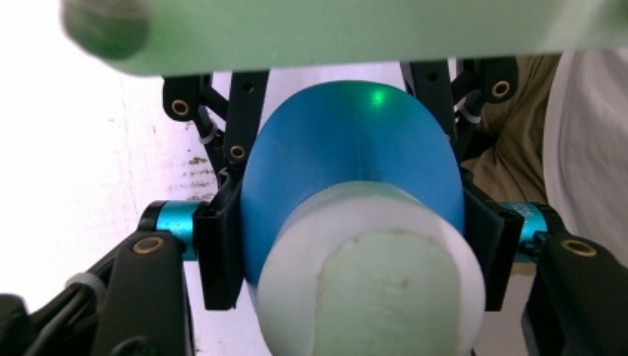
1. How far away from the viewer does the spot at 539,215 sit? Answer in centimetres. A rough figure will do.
Roughly 9 centimetres from the viewpoint.
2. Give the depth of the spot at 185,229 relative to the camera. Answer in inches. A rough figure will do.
Roughly 3 inches.
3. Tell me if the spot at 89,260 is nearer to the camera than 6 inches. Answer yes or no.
No.
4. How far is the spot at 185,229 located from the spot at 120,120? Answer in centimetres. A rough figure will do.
Estimated: 26 centimetres.
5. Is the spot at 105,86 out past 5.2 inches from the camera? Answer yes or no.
Yes.
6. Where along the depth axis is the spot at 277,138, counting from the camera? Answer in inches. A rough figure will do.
I'd estimate 3 inches.
